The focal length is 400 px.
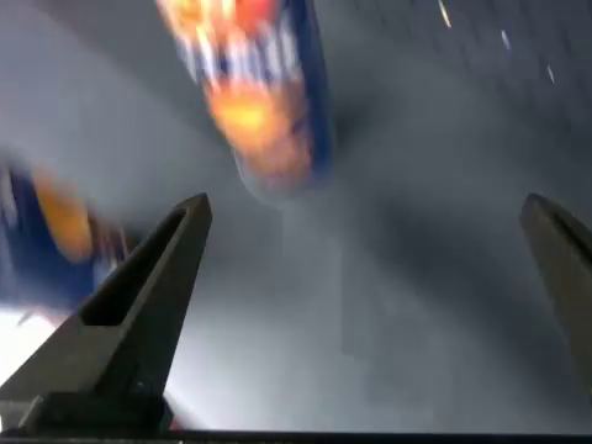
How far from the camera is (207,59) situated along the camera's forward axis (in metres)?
0.14

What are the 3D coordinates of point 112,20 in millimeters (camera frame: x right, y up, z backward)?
(-145, 161, -333)

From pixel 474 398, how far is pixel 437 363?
26mm

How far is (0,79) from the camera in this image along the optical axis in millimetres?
320

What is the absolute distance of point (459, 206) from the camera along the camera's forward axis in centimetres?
24.7

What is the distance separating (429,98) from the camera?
278 millimetres

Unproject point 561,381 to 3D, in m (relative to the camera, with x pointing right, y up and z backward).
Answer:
(0.144, -0.087, -0.206)

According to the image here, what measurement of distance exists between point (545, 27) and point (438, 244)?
5.70 inches

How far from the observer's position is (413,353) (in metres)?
0.22

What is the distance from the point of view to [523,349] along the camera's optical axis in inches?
8.41

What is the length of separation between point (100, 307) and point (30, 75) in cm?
31.1

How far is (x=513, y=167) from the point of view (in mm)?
254

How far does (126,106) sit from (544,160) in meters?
0.29

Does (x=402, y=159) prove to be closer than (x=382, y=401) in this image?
No

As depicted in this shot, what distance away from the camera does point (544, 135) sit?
261 millimetres

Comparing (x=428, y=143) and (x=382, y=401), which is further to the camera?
(x=428, y=143)

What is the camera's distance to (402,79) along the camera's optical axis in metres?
0.28

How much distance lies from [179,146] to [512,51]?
0.23m

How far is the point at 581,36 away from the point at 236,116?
8.04 inches

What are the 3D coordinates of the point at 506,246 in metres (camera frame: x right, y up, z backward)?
(0.129, -0.015, -0.236)

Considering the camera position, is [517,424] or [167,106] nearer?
[517,424]
